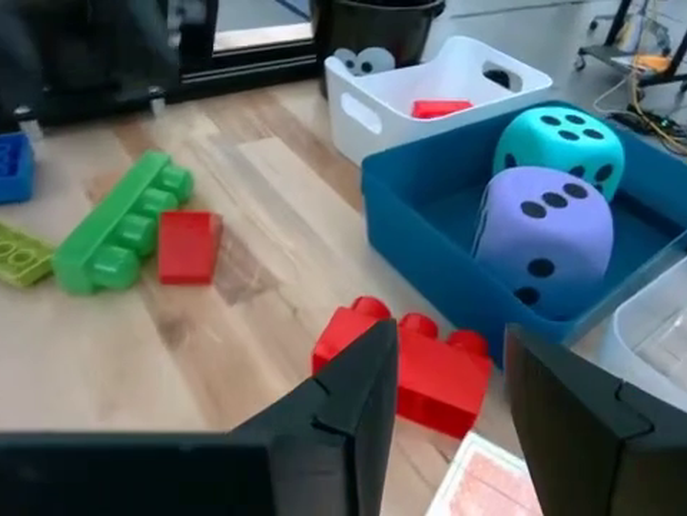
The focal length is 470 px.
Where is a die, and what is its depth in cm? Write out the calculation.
Position in the image: (546, 230)
Opposite edges: (480, 220), (608, 263)
Apparent size = √((608 - 480)² + (263 - 220)²) = 135 px
Physical size ≈ 8.4 cm
Depth = focal length · physical size / apparent size = 470 · 8.4 / 135 = 29.2 cm
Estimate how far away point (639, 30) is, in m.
3.334
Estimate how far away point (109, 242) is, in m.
0.302
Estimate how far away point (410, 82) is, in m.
0.505
